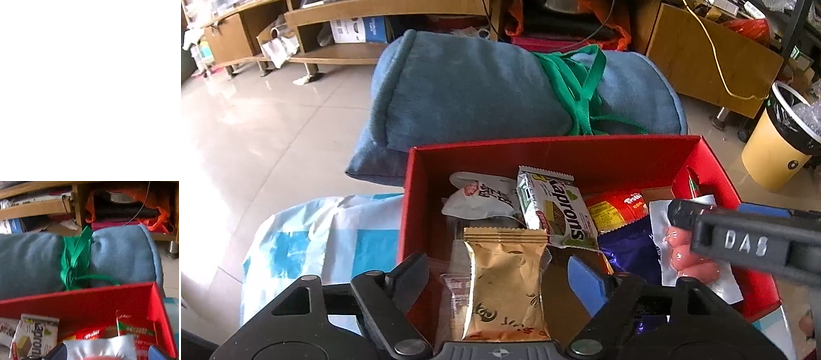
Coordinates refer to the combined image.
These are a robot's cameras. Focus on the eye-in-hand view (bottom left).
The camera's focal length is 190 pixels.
How far away does point column 132, row 185 sit from the point where this was shot?
A. 28 inches B. 7 inches C. 14 inches
Answer: A.
In this picture, how far from the camera is point column 68, row 239?
A. 14 inches B. 24 inches C. 39 inches D. 65 inches
Answer: A.
Need the camera-distance difference: point column 117, row 214 minus point column 99, row 291.
A. 30 inches B. 44 inches C. 14 inches D. 21 inches
Answer: D.
